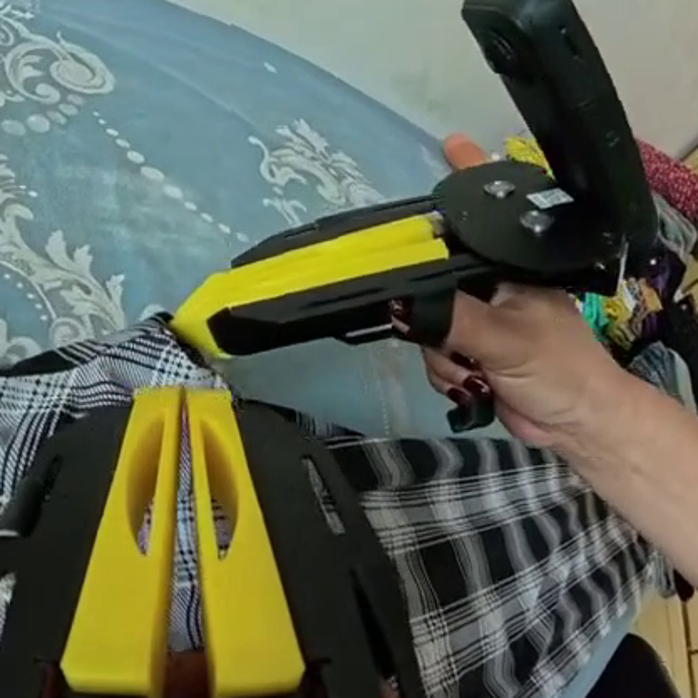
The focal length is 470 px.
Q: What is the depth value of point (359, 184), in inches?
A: approx. 28 inches
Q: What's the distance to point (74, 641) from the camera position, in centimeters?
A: approx. 5 centimeters
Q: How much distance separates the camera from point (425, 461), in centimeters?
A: approx. 42 centimeters
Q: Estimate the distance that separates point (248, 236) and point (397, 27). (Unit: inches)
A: approx. 34 inches
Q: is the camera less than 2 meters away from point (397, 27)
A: yes
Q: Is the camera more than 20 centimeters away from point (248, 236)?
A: yes
